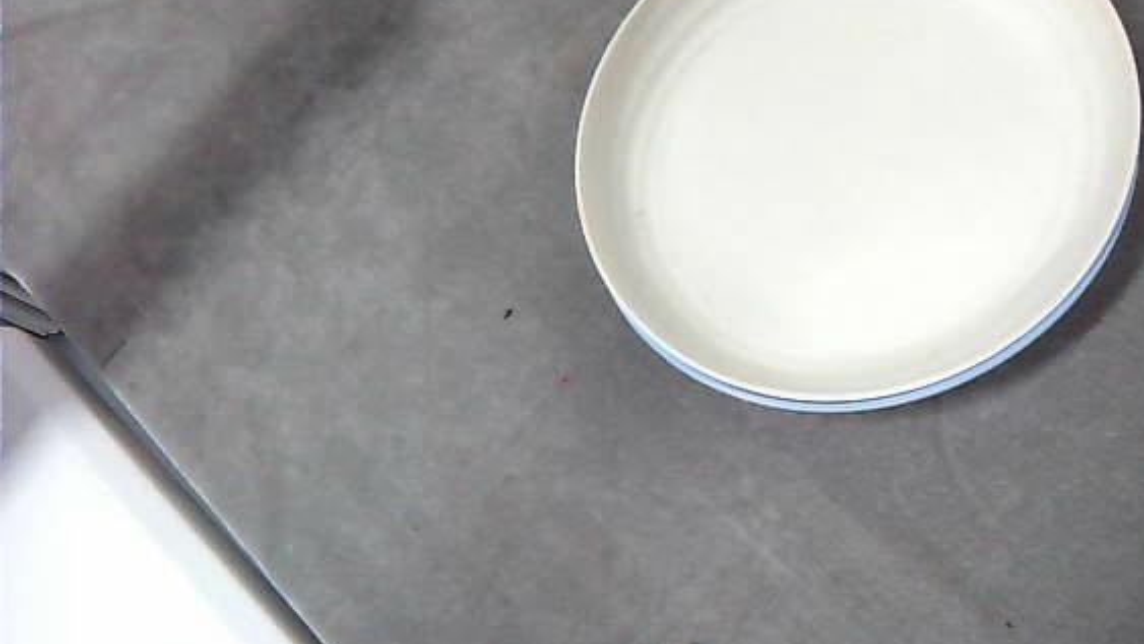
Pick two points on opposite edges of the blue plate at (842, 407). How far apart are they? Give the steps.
Actual size ~ 19.9 cm
Edge pixels: (576, 194), (1134, 194)
Size in pixels = 1134 - 576 = 558 px
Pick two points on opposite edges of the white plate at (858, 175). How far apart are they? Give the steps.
Actual size ~ 19.9 cm
Edge pixels: (576, 194), (1132, 194)
Size in pixels = 1132 - 576 = 556 px
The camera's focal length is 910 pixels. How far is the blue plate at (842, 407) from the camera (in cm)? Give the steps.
Depth = focal length * actual size / size in pixels = 910 * 19.9 / 558 = 32.5 cm
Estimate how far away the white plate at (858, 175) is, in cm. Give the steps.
Depth = focal length * actual size / size in pixels = 910 * 19.9 / 556 = 32.6 cm
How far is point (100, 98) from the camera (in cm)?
50.2
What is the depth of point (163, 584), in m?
0.401
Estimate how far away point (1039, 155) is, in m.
0.334
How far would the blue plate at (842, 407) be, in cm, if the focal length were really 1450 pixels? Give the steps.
Depth = focal length * actual size / size in pixels = 1450 * 19.9 / 558 = 51.7 cm
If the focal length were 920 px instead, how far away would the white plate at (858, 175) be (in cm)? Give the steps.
Depth = focal length * actual size / size in pixels = 920 * 19.9 / 556 = 32.9 cm
